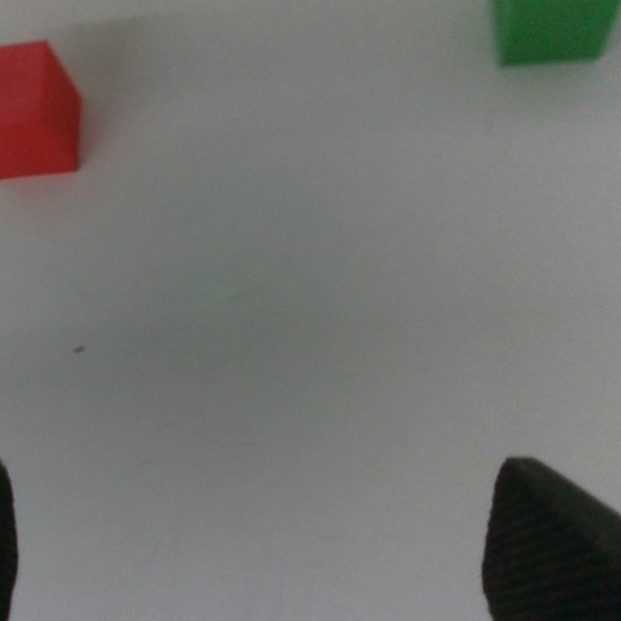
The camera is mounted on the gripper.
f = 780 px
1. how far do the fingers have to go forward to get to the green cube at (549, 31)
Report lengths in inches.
11.8
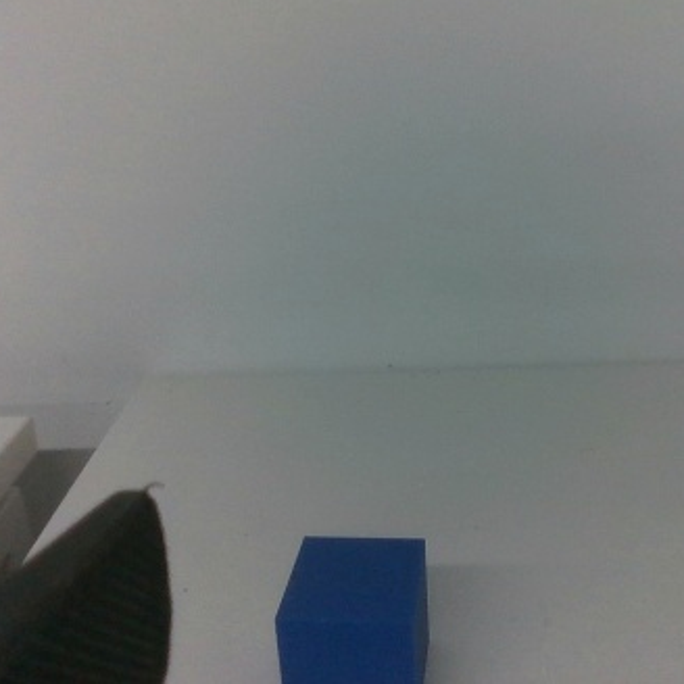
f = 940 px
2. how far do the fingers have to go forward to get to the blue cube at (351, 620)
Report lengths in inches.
6.7
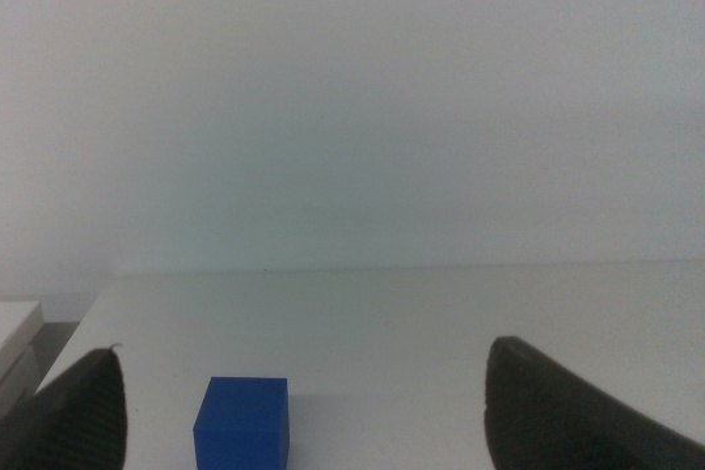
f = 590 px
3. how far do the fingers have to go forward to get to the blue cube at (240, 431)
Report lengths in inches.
6.7
